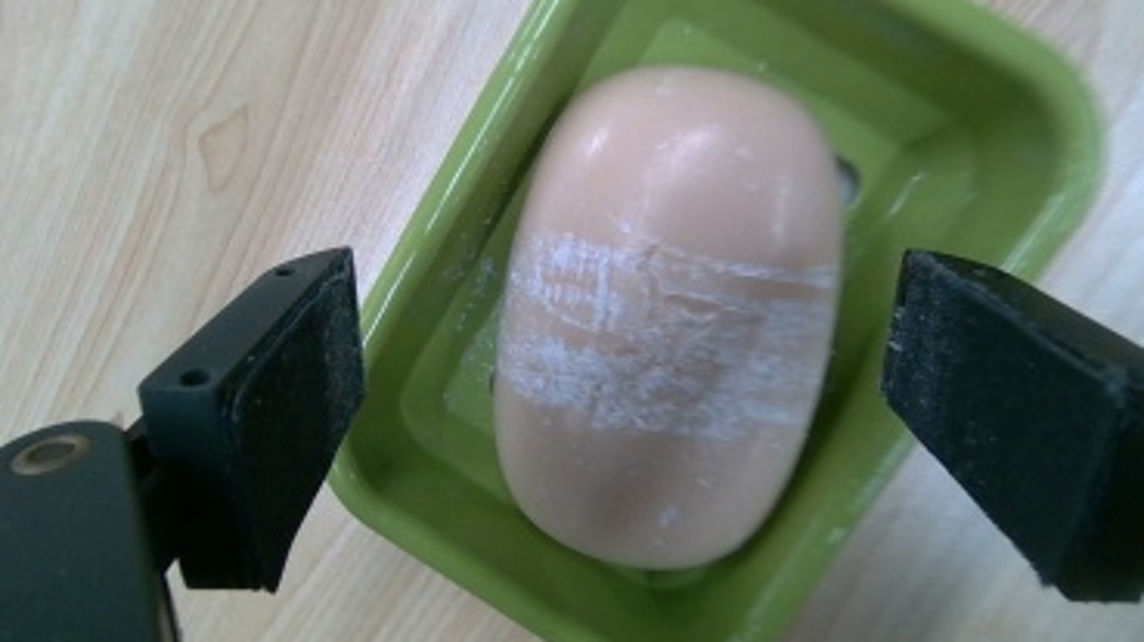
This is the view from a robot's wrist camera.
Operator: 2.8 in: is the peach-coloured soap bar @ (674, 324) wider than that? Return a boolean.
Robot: false
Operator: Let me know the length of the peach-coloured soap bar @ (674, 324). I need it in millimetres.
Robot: 85 mm
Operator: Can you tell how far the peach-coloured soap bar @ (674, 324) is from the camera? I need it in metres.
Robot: 0.106 m
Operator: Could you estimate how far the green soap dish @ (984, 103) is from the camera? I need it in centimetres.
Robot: 11.0 cm
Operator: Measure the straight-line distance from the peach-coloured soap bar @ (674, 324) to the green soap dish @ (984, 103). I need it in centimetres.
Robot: 6.4 cm
